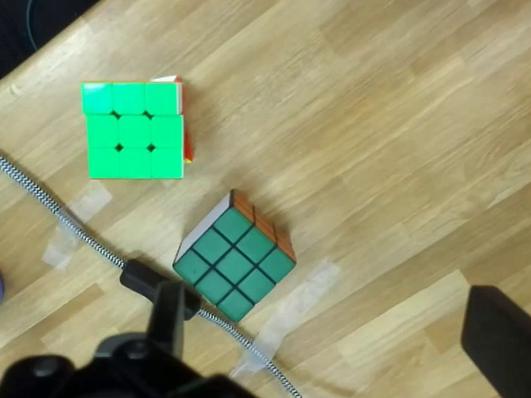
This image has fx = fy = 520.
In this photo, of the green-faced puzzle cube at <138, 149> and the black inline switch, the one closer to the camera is the green-faced puzzle cube.
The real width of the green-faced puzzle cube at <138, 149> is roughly 6 cm.
